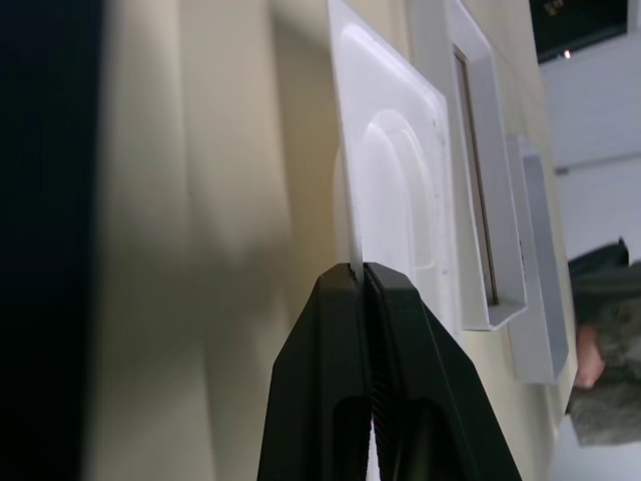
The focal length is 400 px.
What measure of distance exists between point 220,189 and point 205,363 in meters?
0.04

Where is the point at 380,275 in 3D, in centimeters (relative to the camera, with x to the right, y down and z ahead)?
(1.3, 0.7, 8.7)

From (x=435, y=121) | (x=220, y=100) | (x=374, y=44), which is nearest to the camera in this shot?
(x=220, y=100)

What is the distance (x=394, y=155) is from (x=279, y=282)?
0.09m

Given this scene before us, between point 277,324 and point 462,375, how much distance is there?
0.06 metres

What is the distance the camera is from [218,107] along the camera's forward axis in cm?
10.7

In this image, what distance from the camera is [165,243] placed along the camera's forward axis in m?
0.09

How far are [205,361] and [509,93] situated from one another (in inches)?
17.47

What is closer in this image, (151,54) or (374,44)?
(151,54)

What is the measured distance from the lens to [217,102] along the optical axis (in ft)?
0.35

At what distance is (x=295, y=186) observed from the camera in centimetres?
12.8

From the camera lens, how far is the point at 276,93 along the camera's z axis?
0.13 meters

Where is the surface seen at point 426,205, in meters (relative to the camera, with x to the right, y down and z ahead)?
(0.048, -0.017, 0.181)

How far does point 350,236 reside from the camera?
0.10 meters

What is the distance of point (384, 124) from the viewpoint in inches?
6.25

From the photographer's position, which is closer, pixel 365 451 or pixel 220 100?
pixel 365 451

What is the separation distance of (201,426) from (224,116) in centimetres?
7.9

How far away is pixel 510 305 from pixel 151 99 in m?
0.29

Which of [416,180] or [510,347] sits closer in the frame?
[416,180]

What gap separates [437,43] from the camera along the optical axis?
9.06 inches

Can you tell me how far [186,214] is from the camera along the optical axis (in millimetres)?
95

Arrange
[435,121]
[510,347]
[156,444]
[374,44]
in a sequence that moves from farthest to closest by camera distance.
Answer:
1. [510,347]
2. [435,121]
3. [374,44]
4. [156,444]

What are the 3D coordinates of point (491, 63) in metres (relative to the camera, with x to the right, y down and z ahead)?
(0.138, -0.146, 0.316)
